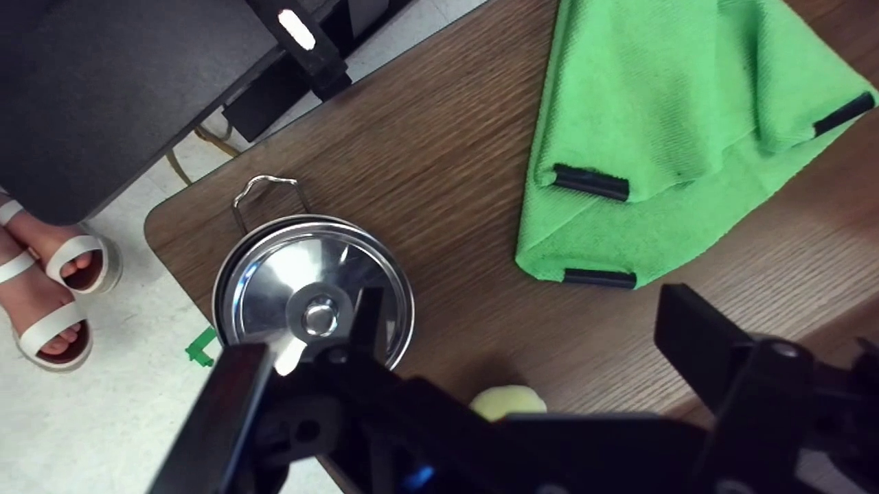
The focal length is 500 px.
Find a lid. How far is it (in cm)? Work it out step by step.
Pixel: (300, 266)
Edges: (215, 299), (410, 287)
Size in pixels = sqrt((410 - 215)^2 + (299 - 287)^2) = 195 px
True size: about 10.0 cm
Depth = focal length * true size / size in pixels = 500 * 10.0 / 195 = 25.6 cm
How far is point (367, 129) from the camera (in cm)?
27.6
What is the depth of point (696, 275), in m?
0.326
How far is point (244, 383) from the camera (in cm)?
9.9
